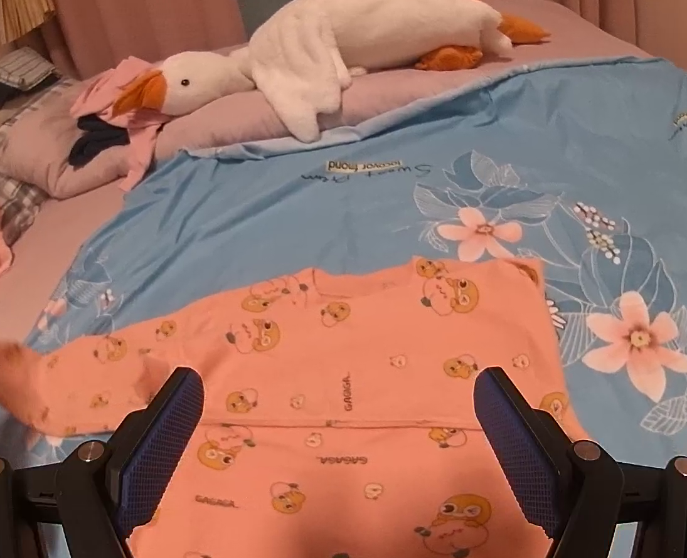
- What's the depth of the point at (x=410, y=400) in this frame in millimeters?
- 273 mm
- Distance between the orange shirt at (x=343, y=371) and the blue bedspread at (x=468, y=150) please
Use millimeters.
- 379 mm
- depth from camera for the blue bedspread at (x=468, y=150)
Use millimeters.
- 515 mm
- is the camera less than 500 mm away from the orange shirt at (x=343, y=371)
- Yes
- Note to self: check how much farther the point at (x=305, y=252) is from the camera than the point at (x=530, y=300). Use millimeters.
- 140 mm
- Can you tell how far the point at (x=529, y=545) is from the camera in millimeters?
- 178 mm
